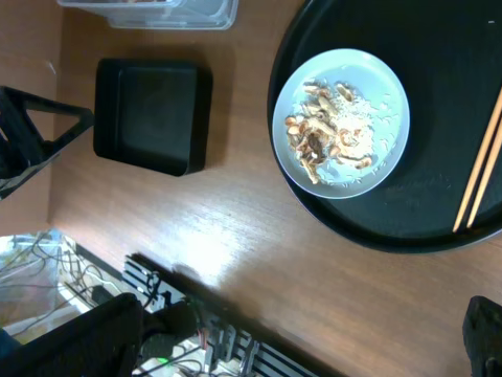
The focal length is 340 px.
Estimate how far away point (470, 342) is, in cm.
9.2
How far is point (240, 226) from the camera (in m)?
0.548
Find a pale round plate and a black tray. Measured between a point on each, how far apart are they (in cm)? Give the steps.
Pale round plate: at (347, 66), depth ≈ 43.3 cm
Black tray: at (445, 41), depth ≈ 38.1 cm
Difference in the image plane ≈ 10.3 cm
Depth difference = 43.3 − 38.1 = 5.2 cm
Total distance = √(difference in the image plane² + depth difference²) = √(10.3² + 5.2²) = 11.5 cm
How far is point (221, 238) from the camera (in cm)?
56.9
